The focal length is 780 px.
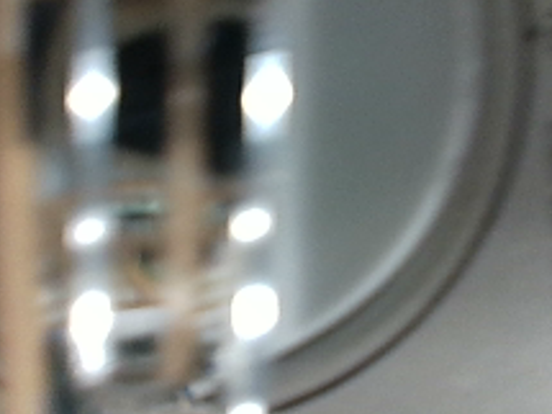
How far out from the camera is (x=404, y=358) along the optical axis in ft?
0.167

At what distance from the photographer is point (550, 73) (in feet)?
0.163

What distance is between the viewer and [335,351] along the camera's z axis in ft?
0.166

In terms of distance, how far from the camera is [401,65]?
4.4 cm

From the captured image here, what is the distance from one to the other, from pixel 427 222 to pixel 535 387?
0.045ft

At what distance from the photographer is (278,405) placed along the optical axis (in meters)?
0.051

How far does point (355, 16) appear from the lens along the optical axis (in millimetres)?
43

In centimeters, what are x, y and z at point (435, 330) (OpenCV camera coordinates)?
(1.0, 0.8, 5.1)

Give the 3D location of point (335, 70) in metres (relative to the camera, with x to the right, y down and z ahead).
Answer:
(0.003, -0.007, 0.043)

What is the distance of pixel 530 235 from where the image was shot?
5.0 centimetres

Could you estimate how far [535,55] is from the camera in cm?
4.9

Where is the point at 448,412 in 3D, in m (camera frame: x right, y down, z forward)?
(0.011, 0.013, 0.051)

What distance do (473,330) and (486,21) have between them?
2.0 centimetres

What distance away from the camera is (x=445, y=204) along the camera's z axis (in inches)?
1.98
